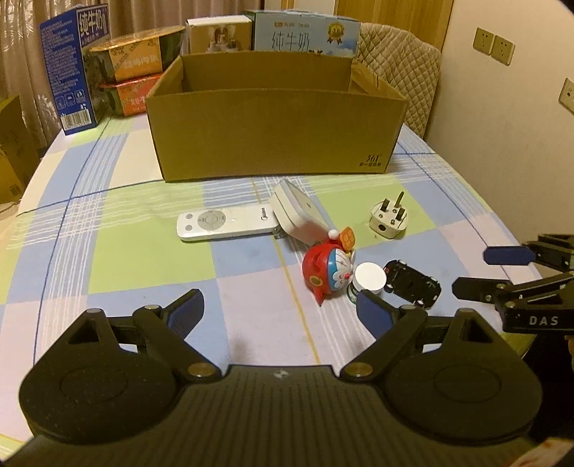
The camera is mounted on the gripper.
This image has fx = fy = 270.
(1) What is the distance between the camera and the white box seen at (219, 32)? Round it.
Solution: 43 cm.
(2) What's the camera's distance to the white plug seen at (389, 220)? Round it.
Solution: 30 cm.
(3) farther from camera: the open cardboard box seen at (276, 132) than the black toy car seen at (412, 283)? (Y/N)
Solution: Y.
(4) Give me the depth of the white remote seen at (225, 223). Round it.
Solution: 29 cm.
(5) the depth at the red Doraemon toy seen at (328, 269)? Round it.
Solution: 22 cm.
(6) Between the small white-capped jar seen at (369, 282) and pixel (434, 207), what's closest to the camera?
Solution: The small white-capped jar seen at (369, 282).
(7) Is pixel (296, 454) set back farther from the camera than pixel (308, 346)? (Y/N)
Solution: N.
